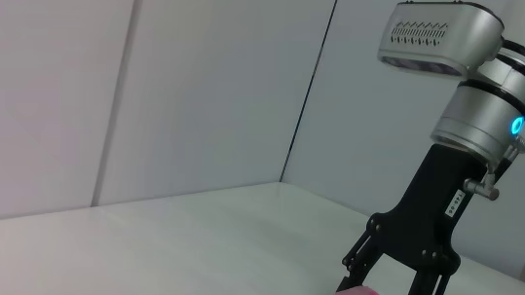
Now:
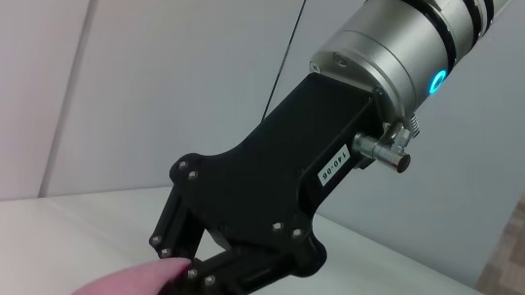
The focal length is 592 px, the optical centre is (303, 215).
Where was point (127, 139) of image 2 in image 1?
[171, 147]
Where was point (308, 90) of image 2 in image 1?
moved
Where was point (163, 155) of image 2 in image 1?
[206, 160]
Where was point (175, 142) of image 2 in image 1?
[217, 147]
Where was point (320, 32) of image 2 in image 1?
[353, 32]
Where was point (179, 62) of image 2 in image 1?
[218, 70]
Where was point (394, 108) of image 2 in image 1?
moved
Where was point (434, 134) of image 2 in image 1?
hidden
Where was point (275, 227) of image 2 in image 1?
moved
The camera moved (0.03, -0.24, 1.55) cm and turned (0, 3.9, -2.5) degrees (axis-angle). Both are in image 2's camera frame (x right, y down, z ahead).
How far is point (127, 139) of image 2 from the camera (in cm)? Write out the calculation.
Same point in image 1: (171, 147)
Lens distortion: small
Corrected for the turn = (171, 147) rotated by (0, -3.9, 2.5) degrees = (131, 139)
Shift in x = 131 - 127 = 4 px, too small to triangulate
Depth ≈ 64.9 cm
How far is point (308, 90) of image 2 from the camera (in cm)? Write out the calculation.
Same point in image 1: it moved, so can't triangulate
Depth ≈ 25.3 cm
